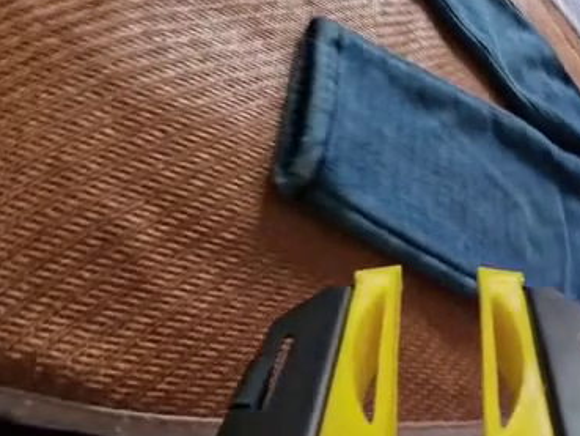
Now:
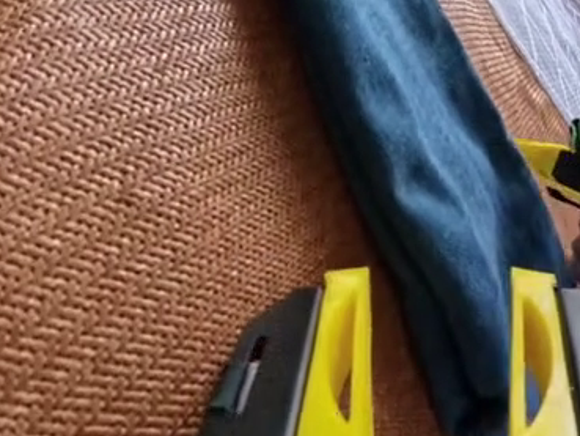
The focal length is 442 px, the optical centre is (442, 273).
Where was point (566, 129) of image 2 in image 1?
out of view
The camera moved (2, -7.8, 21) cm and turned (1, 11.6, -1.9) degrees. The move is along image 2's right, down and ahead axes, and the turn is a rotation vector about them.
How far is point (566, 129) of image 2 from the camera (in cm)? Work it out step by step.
Same point in image 1: out of view, so can't triangulate
Estimated depth ≈ 94.2 cm
